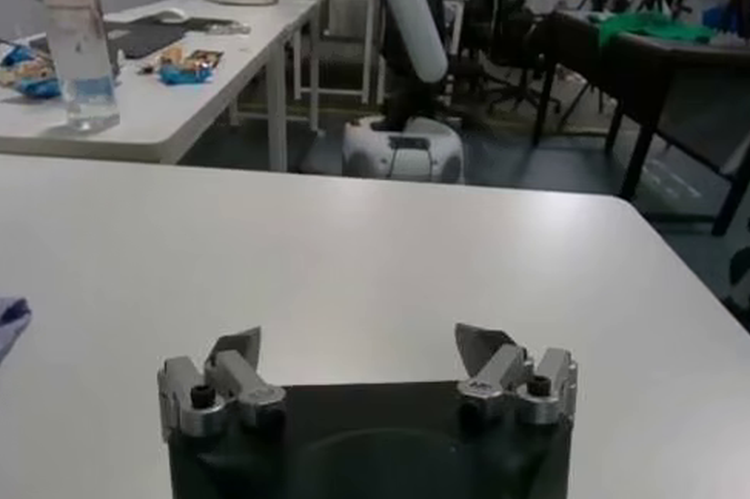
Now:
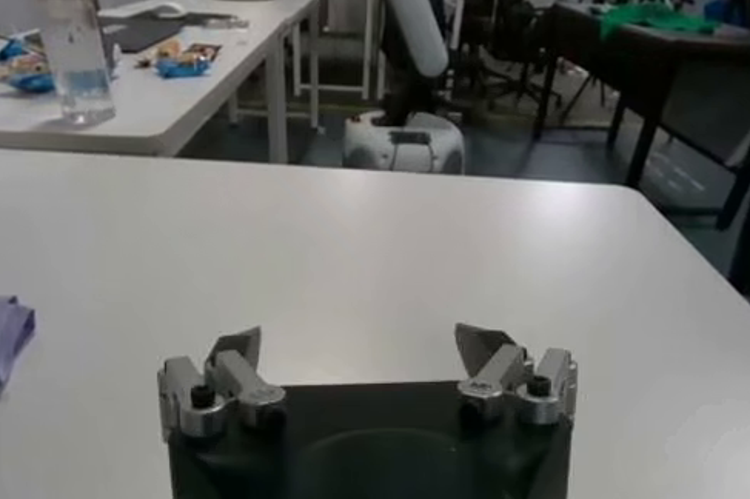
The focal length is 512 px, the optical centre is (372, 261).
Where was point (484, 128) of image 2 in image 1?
[483, 133]
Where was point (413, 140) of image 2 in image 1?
[412, 146]
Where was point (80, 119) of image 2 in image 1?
[85, 125]
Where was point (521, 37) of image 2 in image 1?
[520, 43]
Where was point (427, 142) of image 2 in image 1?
[426, 147]
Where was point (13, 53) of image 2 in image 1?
[18, 58]
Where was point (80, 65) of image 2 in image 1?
[87, 74]
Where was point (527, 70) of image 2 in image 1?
[526, 75]
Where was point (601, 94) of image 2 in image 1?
[599, 101]
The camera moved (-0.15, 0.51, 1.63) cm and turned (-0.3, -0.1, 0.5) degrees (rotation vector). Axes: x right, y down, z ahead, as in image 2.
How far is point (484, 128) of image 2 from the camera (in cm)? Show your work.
Match in image 1: (483, 133)
Lens distortion: small
Without the rotation = (483, 133) rotated by (0.3, 0.1, -0.5) degrees = (483, 129)
Parallax in x = 483 - 484 = -1 px, too small to triangulate
Estimated depth ≈ 328.0 cm
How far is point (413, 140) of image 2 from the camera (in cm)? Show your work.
Match in image 1: (412, 146)
Lens distortion: small
Without the rotation = (412, 146) rotated by (0.3, 0.1, -0.5) degrees = (412, 143)
Parallax in y = 143 - 140 = 3 px, too small to triangulate
Estimated depth ≈ 226.1 cm
